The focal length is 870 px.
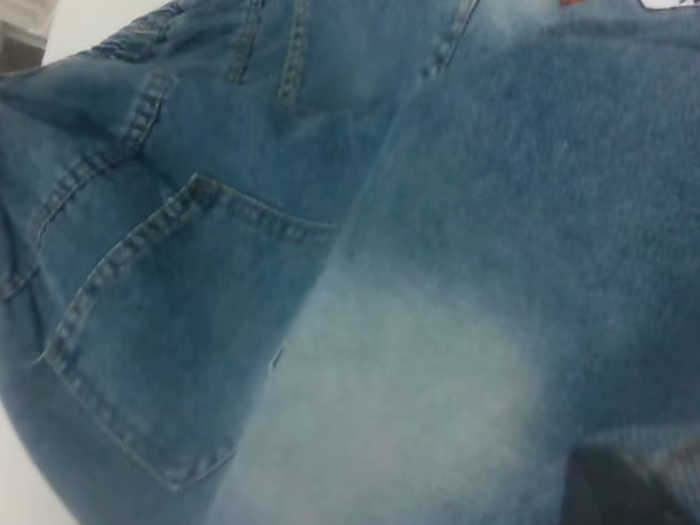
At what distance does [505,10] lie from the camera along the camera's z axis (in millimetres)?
365

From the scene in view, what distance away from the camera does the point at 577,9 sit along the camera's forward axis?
33.2 cm

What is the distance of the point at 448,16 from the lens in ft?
1.291

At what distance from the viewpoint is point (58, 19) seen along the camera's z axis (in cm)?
85.8

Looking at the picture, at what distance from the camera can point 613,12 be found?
1.043 ft
